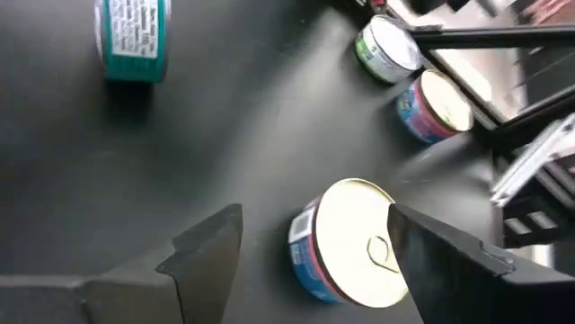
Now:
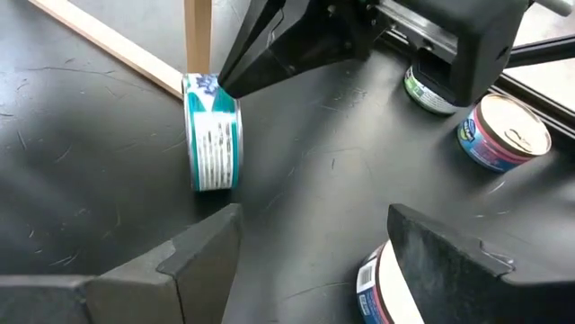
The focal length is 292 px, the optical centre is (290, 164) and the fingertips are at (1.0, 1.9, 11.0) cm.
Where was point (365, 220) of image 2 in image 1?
[304, 173]
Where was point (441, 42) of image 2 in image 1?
out of view
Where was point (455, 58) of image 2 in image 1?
out of view
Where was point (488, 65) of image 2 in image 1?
out of view
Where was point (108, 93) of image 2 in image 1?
out of view
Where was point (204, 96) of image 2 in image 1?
out of view
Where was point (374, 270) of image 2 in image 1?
[311, 218]
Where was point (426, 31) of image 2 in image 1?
out of view
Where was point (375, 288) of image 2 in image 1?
[310, 235]
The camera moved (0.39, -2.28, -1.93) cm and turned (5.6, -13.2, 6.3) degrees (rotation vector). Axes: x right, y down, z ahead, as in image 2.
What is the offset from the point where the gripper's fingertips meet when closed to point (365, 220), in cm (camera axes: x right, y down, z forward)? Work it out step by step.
Same point in image 1: (304, 173)
Lens distortion: small
Corrected for the turn = (304, 173) rotated by (-5.6, 13.2, -6.3) degrees = (376, 197)
Parallax in y = 197 - 220 = -23 px
Pixels from centre = 197 - 164 = 33 px
Depth = (focal length * move down - pixels from centre * move ahead) / parallax = (292 * (-2.28) - 33 * (-1.93)) / (-23) = (-665.76 - (-63.69)) / (-23) = -602.07 / (-23) = 26.2 cm
Right of the camera = (x - centre x) * depth / focal length = (365 - 290) * 26.2 / 292 = 6.7 cm
Down from the camera = (y - centre y) * depth / focal length = (220 - 164) * 26.2 / 292 = 5.0 cm
From the fingertips = (right, down, depth) - fingertips = (6.7, 5.0, 26.2) - (1.0, 1.9, 11.0) = (5.7, 3.1, 15.2) cm
Would closing now pinch that exact spot? no
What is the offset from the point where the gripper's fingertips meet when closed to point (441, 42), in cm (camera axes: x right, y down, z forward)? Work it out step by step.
Same point in image 1: out of view, so can't triangulate
Estimated depth ≈ 12.4 cm
Right of the camera = (x - centre x) * depth / focal length = (441 - 290) * 12.4 / 292 = 6.4 cm
Down from the camera = (y - centre y) * depth / focal length = (42 - 164) * 12.4 / 292 = -5.2 cm
From the fingertips = (right, down, depth) - fingertips = (6.4, -5.2, 12.4) - (1.0, 1.9, 11.0) = (5.4, -7.1, 1.4) cm
Would closing now pinch that exact spot? no
